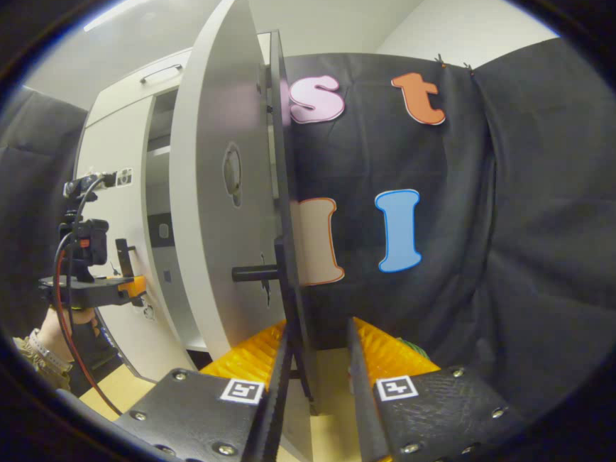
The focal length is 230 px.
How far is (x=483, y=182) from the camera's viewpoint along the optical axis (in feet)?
2.202

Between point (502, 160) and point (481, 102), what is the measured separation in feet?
1.036

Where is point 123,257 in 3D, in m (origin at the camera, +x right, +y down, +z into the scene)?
(-0.326, 0.054, 0.303)

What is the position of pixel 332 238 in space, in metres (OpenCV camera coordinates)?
(0.079, 0.026, 0.730)

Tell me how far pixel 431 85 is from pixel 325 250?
2.745 feet

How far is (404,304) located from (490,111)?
97.3 cm

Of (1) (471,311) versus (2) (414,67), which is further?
(1) (471,311)

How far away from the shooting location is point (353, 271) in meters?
0.755

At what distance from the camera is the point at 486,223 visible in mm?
700

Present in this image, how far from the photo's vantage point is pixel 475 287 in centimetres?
78.1

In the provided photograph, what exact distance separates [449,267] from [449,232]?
16.1 cm

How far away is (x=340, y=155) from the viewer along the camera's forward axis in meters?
0.680

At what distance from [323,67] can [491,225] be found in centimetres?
94.4

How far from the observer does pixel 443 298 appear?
0.797 m

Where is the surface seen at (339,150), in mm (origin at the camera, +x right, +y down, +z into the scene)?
(99, -289, 678)

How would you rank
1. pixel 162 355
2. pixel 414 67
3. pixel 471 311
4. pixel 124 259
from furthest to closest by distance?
pixel 471 311, pixel 414 67, pixel 162 355, pixel 124 259

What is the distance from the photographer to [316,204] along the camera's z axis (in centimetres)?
70.4

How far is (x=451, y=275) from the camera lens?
30.31 inches

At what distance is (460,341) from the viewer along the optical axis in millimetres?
858

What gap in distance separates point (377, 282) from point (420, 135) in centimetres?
62.0

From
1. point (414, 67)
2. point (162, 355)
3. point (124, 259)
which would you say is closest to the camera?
point (124, 259)

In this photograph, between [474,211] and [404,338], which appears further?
[404,338]

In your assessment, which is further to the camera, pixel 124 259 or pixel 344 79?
pixel 344 79
